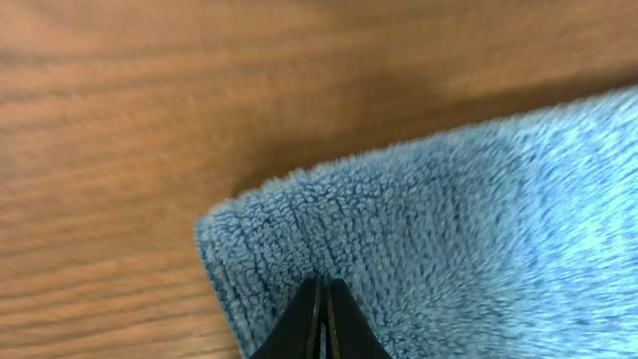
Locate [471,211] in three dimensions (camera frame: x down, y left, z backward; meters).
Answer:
(0.009, -0.043, -0.094)

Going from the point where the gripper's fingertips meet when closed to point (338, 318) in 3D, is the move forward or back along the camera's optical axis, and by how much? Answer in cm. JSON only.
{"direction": "back", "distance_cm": 2.7}

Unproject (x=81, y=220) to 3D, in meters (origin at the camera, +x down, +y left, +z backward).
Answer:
(0.015, 0.086, -0.115)

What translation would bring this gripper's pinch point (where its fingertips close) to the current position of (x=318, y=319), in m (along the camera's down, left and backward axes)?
(-0.002, 0.000, 0.021)

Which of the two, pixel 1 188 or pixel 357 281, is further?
pixel 1 188

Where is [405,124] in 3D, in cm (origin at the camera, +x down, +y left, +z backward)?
(-1.9, -2.9, -11.3)

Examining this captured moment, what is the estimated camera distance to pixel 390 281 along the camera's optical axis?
0.093 metres

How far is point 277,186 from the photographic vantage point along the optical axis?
0.095m

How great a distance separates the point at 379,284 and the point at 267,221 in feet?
0.120

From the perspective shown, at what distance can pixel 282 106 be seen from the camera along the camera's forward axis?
0.116 meters

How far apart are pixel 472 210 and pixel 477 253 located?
0.041 feet

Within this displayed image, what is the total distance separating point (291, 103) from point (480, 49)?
0.070m

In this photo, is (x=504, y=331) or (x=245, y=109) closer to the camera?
(x=504, y=331)

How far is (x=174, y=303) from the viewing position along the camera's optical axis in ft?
0.358

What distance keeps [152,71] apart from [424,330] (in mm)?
129

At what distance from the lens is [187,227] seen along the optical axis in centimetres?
11.2

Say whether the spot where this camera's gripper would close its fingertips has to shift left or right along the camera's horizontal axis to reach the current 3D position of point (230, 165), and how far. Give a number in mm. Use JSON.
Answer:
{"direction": "left", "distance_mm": 31}

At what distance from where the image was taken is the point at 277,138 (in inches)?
4.53

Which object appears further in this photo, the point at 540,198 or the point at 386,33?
the point at 386,33

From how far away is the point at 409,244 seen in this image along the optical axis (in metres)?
0.093

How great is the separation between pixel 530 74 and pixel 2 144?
0.641 feet

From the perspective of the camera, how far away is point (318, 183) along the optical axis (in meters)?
0.093

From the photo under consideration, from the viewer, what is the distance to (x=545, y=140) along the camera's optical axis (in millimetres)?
93

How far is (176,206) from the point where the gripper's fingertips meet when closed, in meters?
0.058

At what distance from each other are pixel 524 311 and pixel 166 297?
11.2cm
